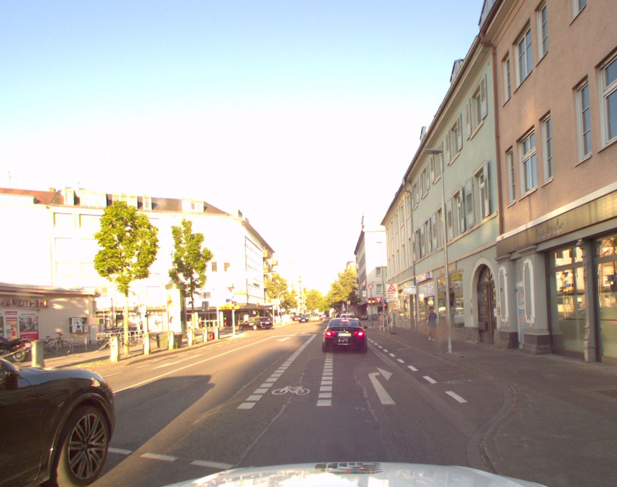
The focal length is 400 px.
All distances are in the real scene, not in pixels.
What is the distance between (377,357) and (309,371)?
14.4ft

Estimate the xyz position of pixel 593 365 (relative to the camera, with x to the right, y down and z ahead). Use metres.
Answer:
(6.44, 2.67, 8.29)

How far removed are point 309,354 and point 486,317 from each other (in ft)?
24.9

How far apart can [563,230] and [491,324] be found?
6498 millimetres

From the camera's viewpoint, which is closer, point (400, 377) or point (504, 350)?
point (400, 377)

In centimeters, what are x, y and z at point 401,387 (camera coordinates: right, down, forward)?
(197, 301, 805)

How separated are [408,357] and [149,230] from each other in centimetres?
1378

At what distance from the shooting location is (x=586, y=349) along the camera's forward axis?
29.6ft

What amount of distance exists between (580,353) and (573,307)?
2160 inches

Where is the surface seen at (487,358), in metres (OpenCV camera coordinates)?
(5.08, 3.21, 10.68)

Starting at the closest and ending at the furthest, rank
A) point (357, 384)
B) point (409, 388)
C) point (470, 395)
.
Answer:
point (470, 395) → point (409, 388) → point (357, 384)

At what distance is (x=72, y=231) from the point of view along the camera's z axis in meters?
55.4

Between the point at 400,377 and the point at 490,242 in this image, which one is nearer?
the point at 400,377

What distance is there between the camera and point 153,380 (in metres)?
10.8

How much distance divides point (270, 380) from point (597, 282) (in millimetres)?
9898

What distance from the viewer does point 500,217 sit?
548 inches

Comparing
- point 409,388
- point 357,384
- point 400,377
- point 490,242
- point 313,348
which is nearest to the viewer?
point 409,388

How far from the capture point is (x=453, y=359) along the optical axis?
11.3 m

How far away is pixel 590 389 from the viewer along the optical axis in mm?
6206

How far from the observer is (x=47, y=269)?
53.5 metres

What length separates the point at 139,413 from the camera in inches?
260

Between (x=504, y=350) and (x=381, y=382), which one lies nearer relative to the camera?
(x=381, y=382)

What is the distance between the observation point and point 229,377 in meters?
10.4
